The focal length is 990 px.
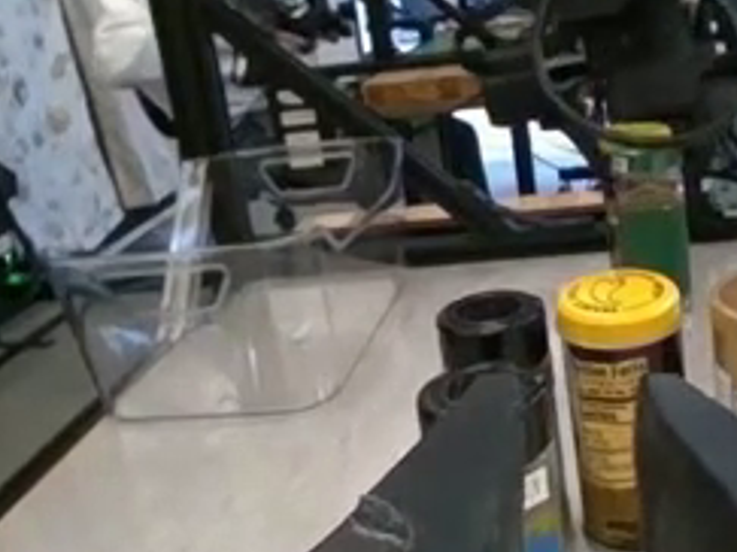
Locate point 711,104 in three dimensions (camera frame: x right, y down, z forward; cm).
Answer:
(20.0, -10.0, 55.3)

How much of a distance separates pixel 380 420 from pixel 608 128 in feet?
0.690

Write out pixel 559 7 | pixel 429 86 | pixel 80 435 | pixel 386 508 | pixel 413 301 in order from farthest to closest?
1. pixel 429 86
2. pixel 413 301
3. pixel 80 435
4. pixel 559 7
5. pixel 386 508

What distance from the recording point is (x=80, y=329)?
1.935 ft

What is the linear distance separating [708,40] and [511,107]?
12.0cm

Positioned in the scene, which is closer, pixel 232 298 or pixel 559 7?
pixel 559 7

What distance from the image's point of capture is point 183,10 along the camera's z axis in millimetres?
771

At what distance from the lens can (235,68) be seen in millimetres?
830

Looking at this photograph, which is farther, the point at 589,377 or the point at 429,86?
the point at 429,86

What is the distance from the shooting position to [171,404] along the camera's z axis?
59.6 centimetres

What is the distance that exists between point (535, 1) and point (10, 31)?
3.282 m

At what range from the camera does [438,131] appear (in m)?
1.841

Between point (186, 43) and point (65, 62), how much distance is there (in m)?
3.158

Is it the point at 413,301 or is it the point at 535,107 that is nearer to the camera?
the point at 535,107

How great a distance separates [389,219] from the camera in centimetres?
71.7

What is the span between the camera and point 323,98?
77.6cm

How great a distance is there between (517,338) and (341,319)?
25.8cm

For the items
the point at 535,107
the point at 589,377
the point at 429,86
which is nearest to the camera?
the point at 589,377

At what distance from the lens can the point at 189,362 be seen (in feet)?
1.897

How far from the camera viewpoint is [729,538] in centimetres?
7.4

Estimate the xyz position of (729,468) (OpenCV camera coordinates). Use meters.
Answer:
(0.030, 0.016, 0.079)

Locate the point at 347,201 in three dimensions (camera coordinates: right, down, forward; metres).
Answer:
(-0.013, -0.055, 0.736)

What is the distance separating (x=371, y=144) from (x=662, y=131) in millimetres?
263
